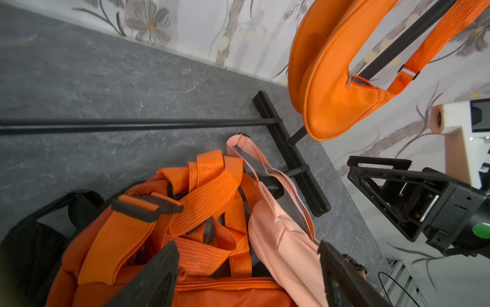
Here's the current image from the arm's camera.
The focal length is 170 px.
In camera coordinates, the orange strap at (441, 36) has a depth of 21.0 centimetres.
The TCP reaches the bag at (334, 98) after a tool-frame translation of 12.1 centimetres to the right, 4.1 centimetres up and 18.6 centimetres forward.
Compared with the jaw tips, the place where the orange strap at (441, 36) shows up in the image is higher.
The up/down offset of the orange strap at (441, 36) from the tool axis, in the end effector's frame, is 11.2 centimetres up.
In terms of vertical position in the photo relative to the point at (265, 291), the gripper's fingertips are further up.
